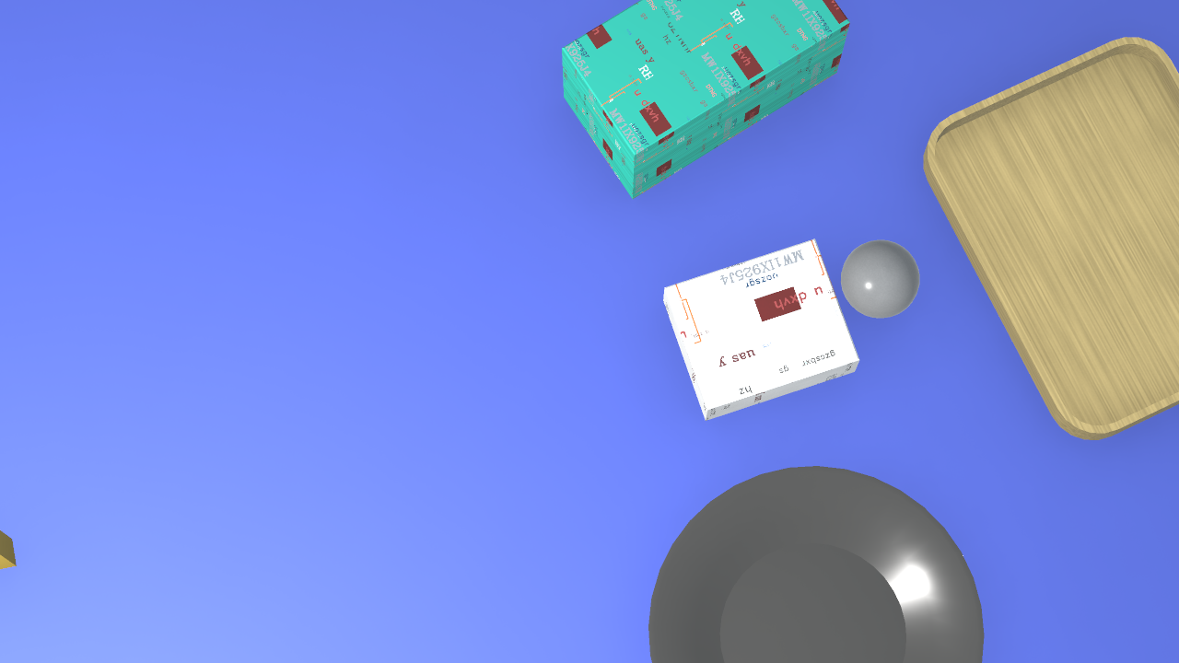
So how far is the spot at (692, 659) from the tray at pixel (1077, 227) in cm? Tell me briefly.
I'd say 30 cm.
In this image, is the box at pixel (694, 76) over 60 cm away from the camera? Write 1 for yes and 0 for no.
1
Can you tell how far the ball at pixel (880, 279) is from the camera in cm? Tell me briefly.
Depth: 132 cm.
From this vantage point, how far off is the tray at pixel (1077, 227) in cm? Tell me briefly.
Roughly 136 cm from the viewpoint.
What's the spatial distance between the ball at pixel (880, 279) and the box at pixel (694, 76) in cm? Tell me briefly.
Estimated: 14 cm.
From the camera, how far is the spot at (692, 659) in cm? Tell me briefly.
Close to 130 cm.
